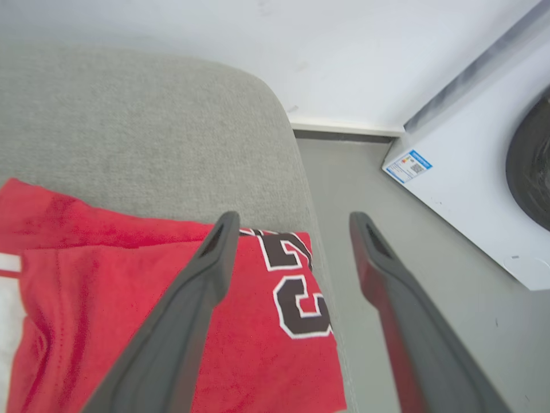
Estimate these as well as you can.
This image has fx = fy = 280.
Prompt: Identify the one closer to the camera: the shirt at [68, 286] or pixel [189, 128].
Response: the shirt at [68, 286]

Prompt: the cushion at [97, 115] further than 200mm from cam
Return a boolean.
Response: true

Prompt: distance from camera to pixel [418, 332]?
Response: 63mm

Prompt: Where along the depth axis is pixel [157, 254], counting from the camera?
Response: 219mm

Prompt: camera to pixel [336, 78] distance pls
Response: 527mm

Prompt: How far is pixel [34, 322] from me, looking through this camera?
Response: 175mm

